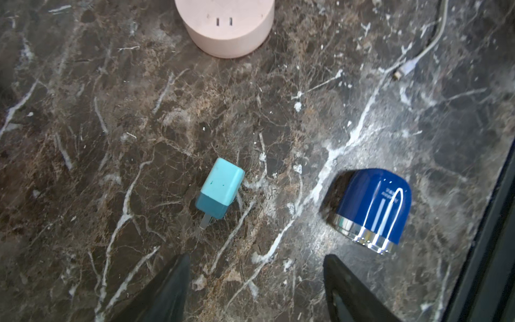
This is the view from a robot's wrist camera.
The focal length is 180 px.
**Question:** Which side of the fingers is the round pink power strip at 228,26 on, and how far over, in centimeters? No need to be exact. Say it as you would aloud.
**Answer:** Three centimetres left.

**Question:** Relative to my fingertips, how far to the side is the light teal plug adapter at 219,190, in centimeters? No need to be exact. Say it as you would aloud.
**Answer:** Three centimetres left.

